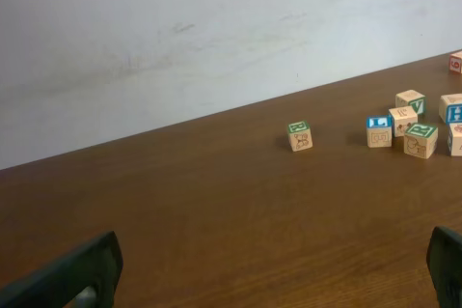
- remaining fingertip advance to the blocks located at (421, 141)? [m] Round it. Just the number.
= 0.26
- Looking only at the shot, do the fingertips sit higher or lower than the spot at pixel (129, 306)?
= higher
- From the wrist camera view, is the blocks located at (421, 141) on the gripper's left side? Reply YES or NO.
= NO
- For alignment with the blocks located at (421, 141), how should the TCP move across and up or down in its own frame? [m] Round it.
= right 0.17, down 0.10
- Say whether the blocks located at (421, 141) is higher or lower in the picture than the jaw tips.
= higher
